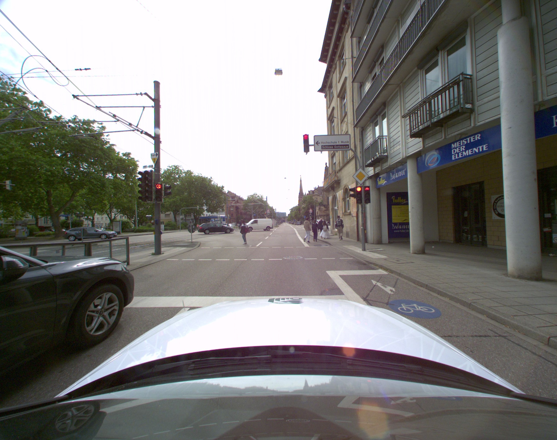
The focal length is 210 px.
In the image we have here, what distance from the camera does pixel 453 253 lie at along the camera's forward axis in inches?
311

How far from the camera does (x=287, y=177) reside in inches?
1461

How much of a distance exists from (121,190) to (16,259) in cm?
4449

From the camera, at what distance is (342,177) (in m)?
16.8

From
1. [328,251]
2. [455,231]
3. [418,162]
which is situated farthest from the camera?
[455,231]

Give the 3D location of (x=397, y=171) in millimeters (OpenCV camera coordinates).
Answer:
(5371, -2160, 9719)

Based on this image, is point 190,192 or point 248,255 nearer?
point 248,255

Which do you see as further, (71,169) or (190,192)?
(190,192)

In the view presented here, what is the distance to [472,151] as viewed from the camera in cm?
612

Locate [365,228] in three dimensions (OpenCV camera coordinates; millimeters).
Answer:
(5089, 556, 12714)

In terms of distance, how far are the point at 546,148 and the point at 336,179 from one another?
12.7 meters

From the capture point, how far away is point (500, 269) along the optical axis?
5.34 m

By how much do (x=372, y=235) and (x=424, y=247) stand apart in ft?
9.48

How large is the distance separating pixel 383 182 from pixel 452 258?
5210 millimetres

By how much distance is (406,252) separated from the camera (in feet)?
28.6

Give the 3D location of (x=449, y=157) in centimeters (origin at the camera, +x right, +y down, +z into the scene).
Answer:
(544, -196, 679)

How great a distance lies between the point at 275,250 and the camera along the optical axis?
10.8 m

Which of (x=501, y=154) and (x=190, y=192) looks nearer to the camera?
(x=501, y=154)

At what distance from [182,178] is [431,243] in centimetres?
7453

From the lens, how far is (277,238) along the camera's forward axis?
60.7 ft

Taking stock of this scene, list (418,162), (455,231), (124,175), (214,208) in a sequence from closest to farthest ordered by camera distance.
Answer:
(418,162), (455,231), (124,175), (214,208)

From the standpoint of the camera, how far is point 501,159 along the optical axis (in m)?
4.90

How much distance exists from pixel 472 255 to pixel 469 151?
3666 millimetres
